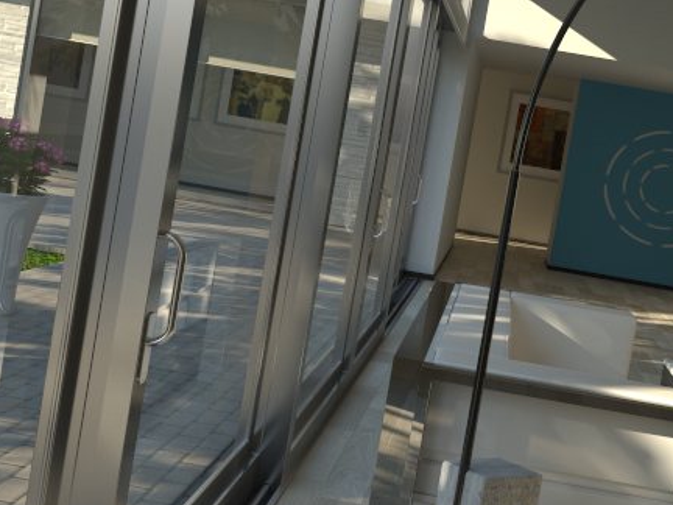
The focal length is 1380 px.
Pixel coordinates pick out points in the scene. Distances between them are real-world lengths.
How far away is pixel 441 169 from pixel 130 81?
9.55m

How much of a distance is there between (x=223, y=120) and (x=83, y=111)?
2.69 feet

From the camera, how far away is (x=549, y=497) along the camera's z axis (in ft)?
12.4

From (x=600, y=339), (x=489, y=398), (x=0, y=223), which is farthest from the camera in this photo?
(x=600, y=339)

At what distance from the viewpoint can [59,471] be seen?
2.83 m

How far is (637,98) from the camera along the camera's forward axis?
15.3 meters

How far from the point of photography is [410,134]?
8.28 metres

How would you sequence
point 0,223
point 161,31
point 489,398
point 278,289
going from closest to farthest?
1. point 0,223
2. point 161,31
3. point 489,398
4. point 278,289

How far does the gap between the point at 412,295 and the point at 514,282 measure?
276cm

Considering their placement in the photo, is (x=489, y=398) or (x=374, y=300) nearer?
(x=489, y=398)

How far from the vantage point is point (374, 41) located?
5.55 meters

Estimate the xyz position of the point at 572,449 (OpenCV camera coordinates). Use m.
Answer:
(0.65, 0.54, 3.76)

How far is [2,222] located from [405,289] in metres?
9.24

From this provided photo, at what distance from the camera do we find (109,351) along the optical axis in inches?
110

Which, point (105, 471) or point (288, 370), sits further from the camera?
point (288, 370)

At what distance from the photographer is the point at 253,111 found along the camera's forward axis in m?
3.75

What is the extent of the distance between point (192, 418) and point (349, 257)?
2.46m

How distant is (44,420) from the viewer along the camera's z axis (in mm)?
2713

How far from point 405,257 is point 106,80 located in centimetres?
965

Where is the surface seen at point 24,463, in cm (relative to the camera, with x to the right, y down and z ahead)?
(-57, 39, 264)

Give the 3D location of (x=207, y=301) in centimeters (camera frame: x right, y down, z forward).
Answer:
(-33, 13, 361)

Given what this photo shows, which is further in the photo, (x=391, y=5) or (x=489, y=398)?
(x=391, y=5)

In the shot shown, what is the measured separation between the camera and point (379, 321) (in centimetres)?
836
